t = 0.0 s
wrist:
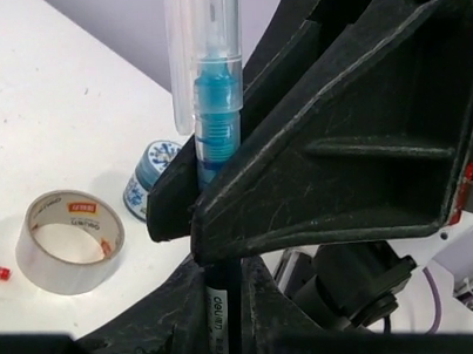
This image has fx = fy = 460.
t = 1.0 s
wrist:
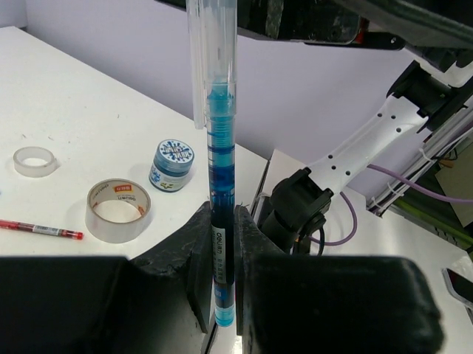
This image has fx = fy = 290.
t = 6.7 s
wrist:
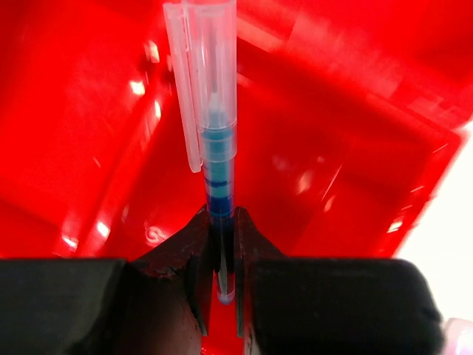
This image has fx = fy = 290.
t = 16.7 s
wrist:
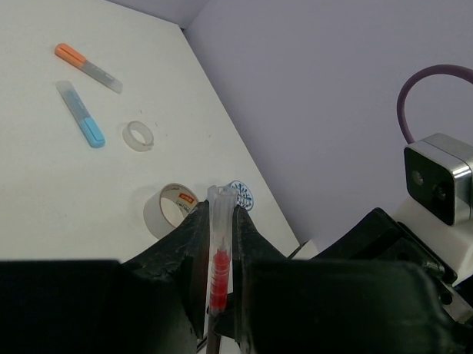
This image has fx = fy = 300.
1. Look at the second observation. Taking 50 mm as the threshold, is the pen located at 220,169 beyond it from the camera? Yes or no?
yes
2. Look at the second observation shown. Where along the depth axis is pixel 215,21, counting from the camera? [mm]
Somewhere near 83 mm.
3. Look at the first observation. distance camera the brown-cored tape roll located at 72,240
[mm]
That's 441 mm.
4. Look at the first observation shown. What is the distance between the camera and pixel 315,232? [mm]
Close to 115 mm.
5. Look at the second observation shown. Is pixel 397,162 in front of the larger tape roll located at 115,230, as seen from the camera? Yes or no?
no
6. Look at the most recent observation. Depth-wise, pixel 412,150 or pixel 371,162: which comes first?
Pixel 412,150 is in front.
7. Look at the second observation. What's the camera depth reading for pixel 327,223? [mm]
Roughly 629 mm.
